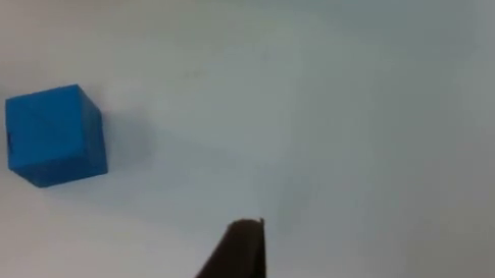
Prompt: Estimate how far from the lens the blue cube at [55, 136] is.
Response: Estimated at 40.3 centimetres.

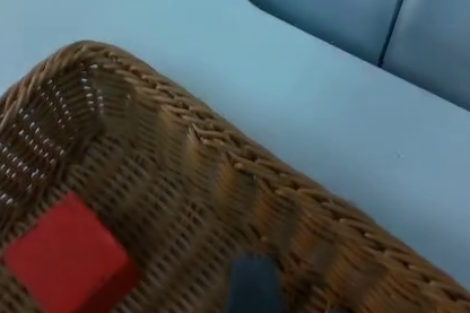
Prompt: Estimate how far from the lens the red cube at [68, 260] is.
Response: Estimated at 34.8 centimetres.

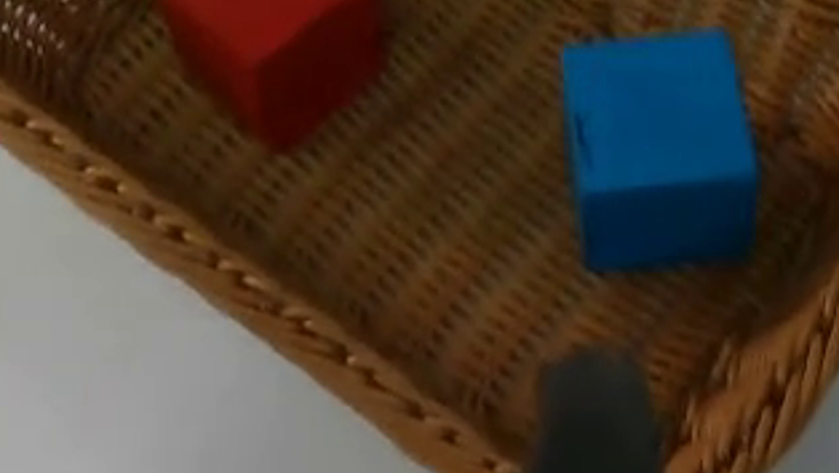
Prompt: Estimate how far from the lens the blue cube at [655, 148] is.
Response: Estimated at 45.4 centimetres.

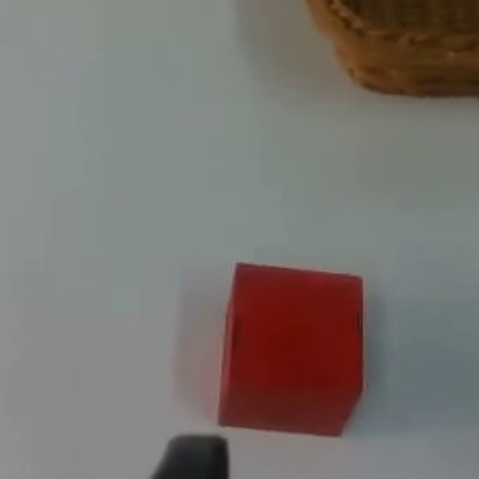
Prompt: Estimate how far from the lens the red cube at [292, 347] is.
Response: Estimated at 40.1 centimetres.

